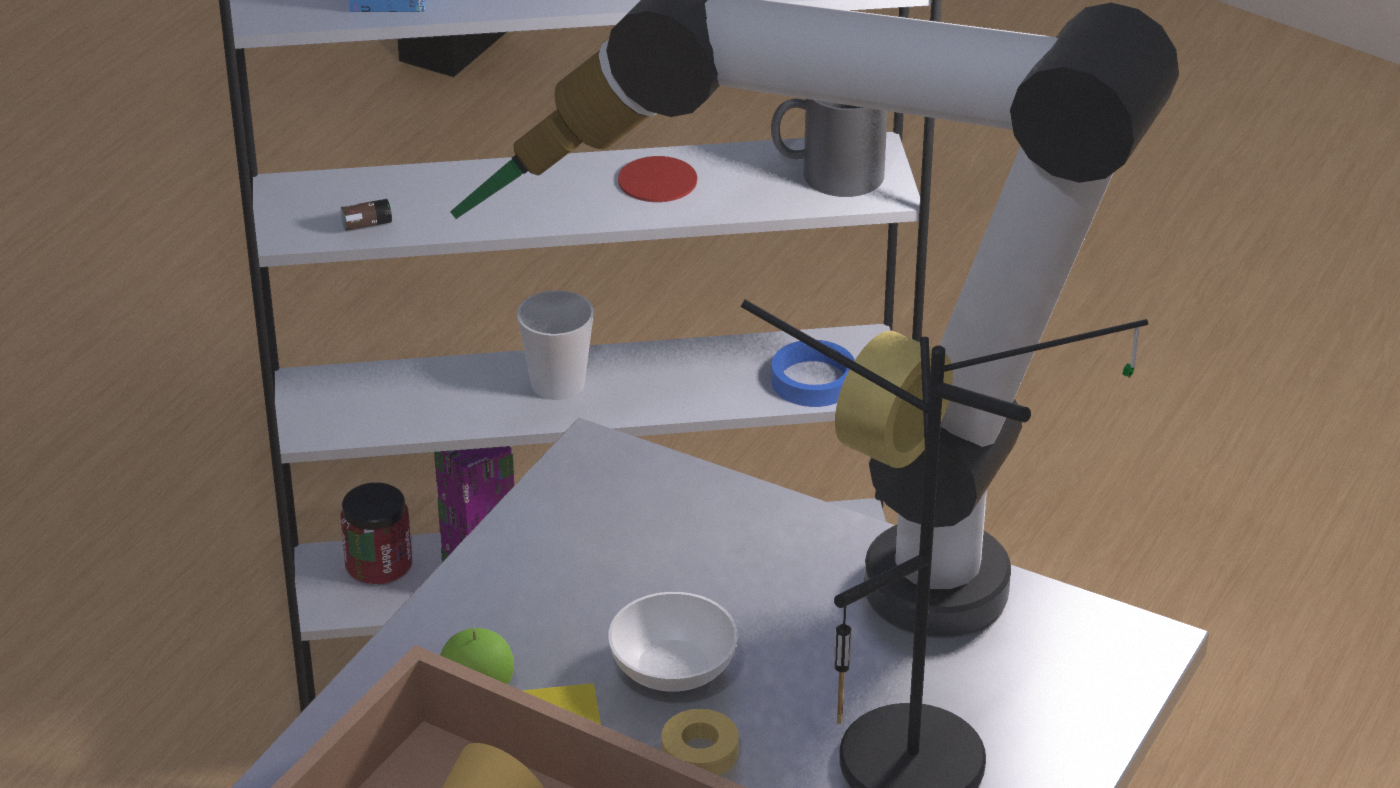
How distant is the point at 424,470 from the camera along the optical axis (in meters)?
4.007

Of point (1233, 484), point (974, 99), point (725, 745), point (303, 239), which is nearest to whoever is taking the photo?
point (974, 99)

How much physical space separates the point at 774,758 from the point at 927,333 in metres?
1.869

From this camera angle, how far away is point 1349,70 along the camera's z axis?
4865mm

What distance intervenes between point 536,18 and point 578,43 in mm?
2070

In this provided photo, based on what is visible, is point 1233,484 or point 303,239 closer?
point 303,239

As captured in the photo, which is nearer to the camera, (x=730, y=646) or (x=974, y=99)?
(x=974, y=99)

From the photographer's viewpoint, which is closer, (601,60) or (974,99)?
(974,99)

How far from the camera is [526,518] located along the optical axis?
2.715m

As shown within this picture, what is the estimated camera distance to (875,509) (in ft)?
11.502

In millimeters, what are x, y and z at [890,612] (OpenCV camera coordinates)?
(172, 197, 2586)

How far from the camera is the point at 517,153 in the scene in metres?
2.528

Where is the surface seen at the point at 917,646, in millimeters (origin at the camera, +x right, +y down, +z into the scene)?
(180, 208, 2369)

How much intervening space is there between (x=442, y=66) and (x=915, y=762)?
2.624 metres

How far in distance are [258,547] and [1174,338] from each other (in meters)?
1.385

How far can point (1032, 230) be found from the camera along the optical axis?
231.0 centimetres

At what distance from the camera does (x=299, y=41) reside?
9.376ft

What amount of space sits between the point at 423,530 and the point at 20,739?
622mm

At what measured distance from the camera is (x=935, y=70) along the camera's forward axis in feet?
7.534

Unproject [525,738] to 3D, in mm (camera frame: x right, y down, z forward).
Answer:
(-148, 291, 2428)

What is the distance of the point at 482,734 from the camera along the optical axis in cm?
245.8

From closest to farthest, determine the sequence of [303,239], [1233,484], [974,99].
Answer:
[974,99], [303,239], [1233,484]

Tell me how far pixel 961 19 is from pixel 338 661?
188.1 centimetres
